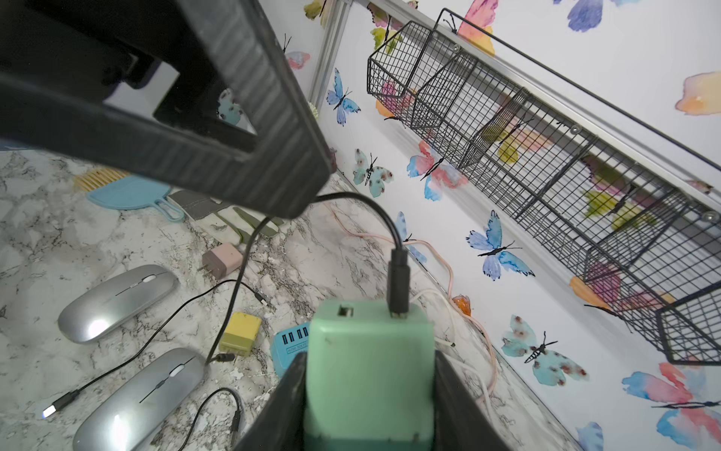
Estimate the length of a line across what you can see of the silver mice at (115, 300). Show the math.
True span ≈ 5.5 cm
Edge pixels: (103, 282), (127, 318)
Span in pixels = √((127 − 103)² + (318 − 282)²) = 43 px
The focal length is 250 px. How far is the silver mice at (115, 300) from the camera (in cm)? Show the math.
Depth = focal length × true span ÷ span in pixels = 250 × 5.5 ÷ 43 = 32.0 cm
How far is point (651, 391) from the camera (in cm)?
41.6
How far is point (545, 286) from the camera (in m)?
0.48
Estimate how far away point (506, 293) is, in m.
0.53
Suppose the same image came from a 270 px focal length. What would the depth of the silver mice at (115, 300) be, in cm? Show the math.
Depth = focal length × true span ÷ span in pixels = 270 × 5.5 ÷ 43 = 34.5 cm
